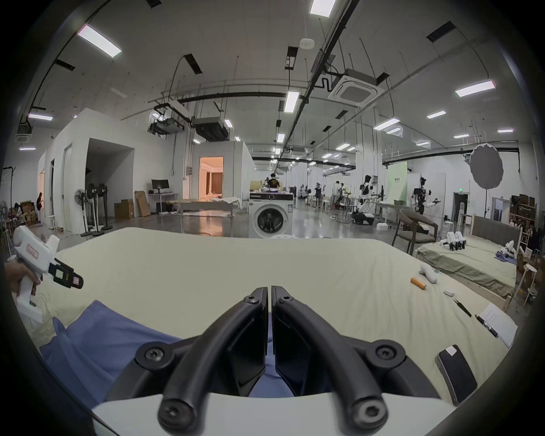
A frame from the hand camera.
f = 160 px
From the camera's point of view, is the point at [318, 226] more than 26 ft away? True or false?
false

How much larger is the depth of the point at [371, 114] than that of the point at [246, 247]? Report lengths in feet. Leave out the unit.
15.9

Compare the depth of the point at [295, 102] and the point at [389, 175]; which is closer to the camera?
point at [295, 102]

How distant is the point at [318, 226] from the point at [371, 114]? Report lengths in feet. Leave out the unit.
21.1

